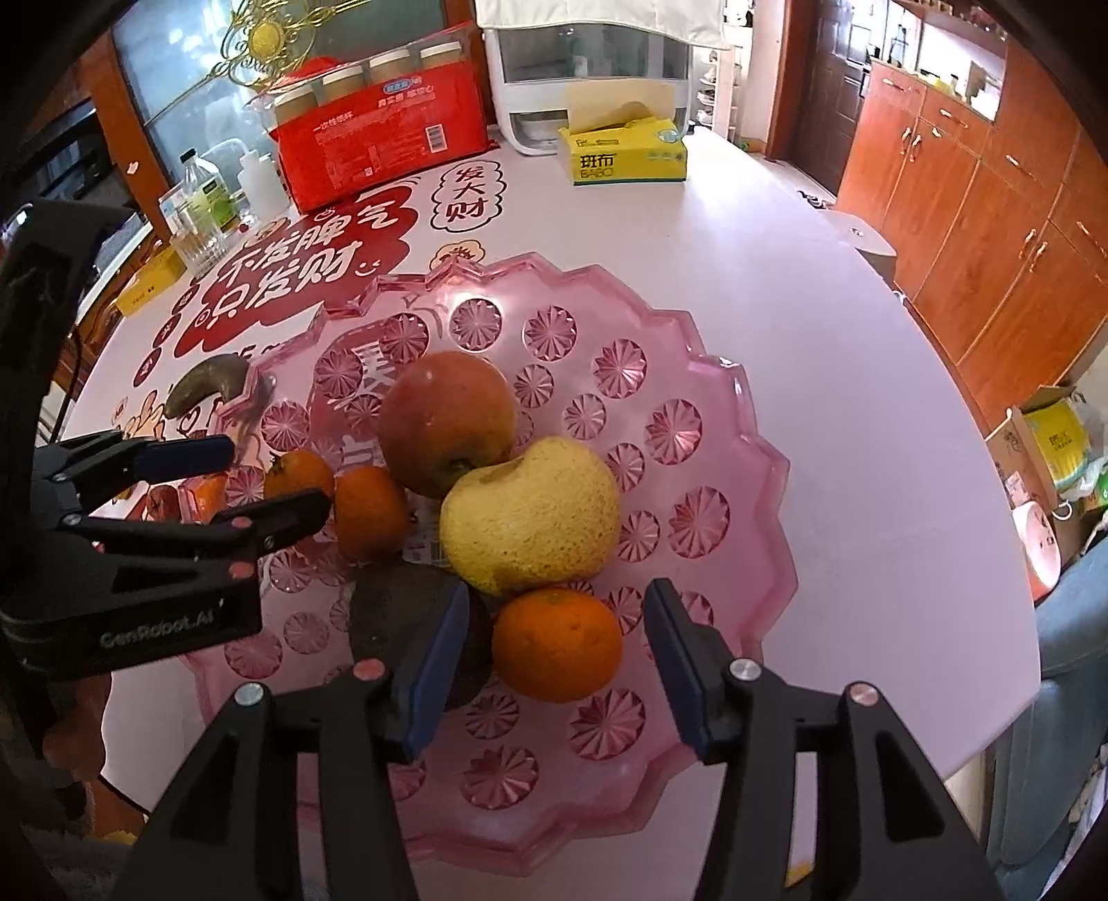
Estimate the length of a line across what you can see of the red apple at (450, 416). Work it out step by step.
Physical size ≈ 6.5 cm
Edges: (384, 457), (507, 382)
Size in the image = √((507 − 384)² + (457 − 382)²) = 144 px
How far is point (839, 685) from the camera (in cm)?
15.6
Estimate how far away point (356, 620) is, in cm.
14.0
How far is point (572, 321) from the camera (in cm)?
20.6
